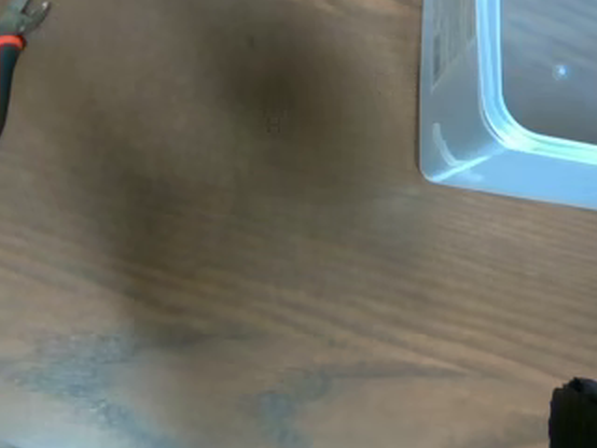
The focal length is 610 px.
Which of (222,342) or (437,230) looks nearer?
(222,342)

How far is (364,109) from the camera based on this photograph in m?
0.328

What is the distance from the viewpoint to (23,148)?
0.285 m

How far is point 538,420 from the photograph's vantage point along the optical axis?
1.029 ft

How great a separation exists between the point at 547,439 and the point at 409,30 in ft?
0.743

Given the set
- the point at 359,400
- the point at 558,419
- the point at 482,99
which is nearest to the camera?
the point at 558,419

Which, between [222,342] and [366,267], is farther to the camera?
[366,267]

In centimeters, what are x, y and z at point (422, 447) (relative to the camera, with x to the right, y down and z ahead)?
(5.9, 10.6, 29.9)

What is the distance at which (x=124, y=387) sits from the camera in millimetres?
275

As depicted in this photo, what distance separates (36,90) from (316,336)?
0.185 m

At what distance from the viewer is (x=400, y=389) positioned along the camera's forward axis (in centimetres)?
30.2

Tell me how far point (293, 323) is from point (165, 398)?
0.227ft

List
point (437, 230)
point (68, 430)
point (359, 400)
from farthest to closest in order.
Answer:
point (437, 230), point (359, 400), point (68, 430)

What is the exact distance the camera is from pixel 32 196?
28.2 centimetres

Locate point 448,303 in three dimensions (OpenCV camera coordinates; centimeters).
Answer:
(7.6, 4.0, 31.6)

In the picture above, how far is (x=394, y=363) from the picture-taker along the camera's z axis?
30.4 centimetres

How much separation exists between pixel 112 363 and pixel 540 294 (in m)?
0.219

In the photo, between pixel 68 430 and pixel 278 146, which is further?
pixel 278 146

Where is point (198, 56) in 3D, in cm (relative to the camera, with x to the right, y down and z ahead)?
(-5.3, -8.8, 31.4)

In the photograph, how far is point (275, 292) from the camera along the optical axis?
0.298 m

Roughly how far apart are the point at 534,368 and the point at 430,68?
0.162 m

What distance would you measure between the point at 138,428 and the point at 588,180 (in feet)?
0.750

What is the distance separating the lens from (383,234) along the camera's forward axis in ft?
1.036
